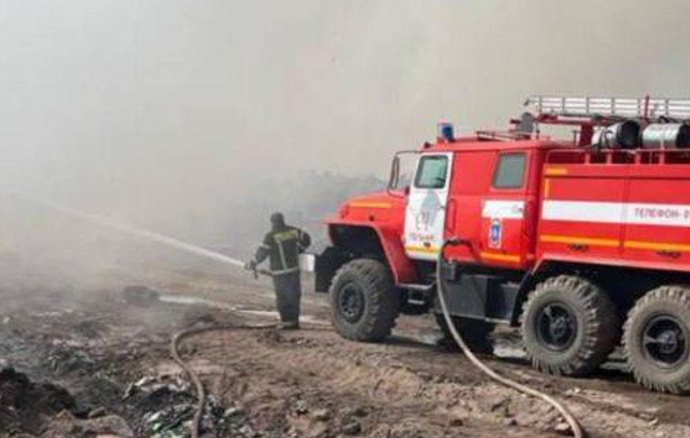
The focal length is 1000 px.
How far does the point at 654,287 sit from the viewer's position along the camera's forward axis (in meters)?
9.04

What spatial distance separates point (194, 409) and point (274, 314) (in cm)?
623

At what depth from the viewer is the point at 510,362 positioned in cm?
1024

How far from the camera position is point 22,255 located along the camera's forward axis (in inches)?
819

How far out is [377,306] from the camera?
36.7ft

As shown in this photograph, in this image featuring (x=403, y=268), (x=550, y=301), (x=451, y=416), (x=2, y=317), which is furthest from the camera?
(x=2, y=317)

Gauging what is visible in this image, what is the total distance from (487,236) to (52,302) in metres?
7.25

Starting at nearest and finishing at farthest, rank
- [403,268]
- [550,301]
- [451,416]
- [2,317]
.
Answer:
[451,416] < [550,301] < [403,268] < [2,317]

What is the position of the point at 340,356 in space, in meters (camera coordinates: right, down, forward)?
(-0.04, 1.42, 10.21)

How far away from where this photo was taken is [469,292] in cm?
1045

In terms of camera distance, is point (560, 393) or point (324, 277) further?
point (324, 277)

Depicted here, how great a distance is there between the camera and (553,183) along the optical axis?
964 centimetres

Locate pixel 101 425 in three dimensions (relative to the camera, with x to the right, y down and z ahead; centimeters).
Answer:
(-174, 148, 710)

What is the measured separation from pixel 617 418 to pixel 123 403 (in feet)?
13.5

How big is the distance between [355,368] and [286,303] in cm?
272

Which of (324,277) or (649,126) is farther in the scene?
(324,277)

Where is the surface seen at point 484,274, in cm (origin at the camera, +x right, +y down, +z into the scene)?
(146, 59, 1039)

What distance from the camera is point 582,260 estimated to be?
930 cm

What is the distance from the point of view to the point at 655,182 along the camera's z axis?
873 centimetres

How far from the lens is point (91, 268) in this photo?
19.4 m

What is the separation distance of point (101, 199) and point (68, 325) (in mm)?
16402

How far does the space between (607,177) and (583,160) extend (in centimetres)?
49

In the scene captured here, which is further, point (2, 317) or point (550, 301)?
point (2, 317)
